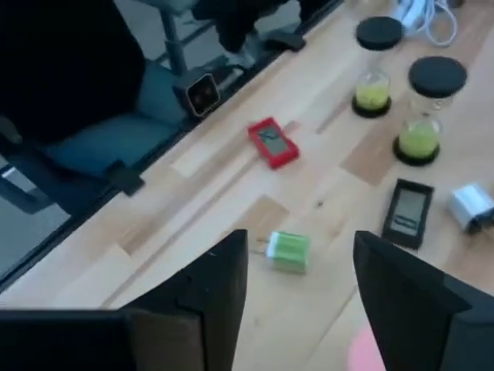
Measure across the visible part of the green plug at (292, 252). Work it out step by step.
True span ≈ 3.8 cm
Endpoints: (265, 247), (308, 256)
Span in the image = √((308 - 265)² + (256 - 247)²) = 44 px
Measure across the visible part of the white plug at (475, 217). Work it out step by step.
True span ≈ 3.4 cm
Endpoints: (464, 229), (493, 200)
Span in the image = √((493 - 464)² + (229 - 200)²) = 41 px
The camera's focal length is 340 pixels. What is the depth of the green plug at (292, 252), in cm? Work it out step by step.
Distance from the camera = focal length · true span / span in the image = 340 · 3.8 / 44 = 29.4 cm
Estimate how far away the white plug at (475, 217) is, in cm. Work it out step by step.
Distance from the camera = focal length · true span / span in the image = 340 · 3.4 / 41 = 28.2 cm
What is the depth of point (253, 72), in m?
0.473
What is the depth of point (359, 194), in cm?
33.8
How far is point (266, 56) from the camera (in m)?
0.491
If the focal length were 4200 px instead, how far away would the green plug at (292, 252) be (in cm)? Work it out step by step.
Distance from the camera = focal length · true span / span in the image = 4200 · 3.8 / 44 = 362.7 cm
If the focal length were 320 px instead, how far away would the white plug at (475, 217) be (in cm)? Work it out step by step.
Distance from the camera = focal length · true span / span in the image = 320 · 3.4 / 41 = 26.5 cm
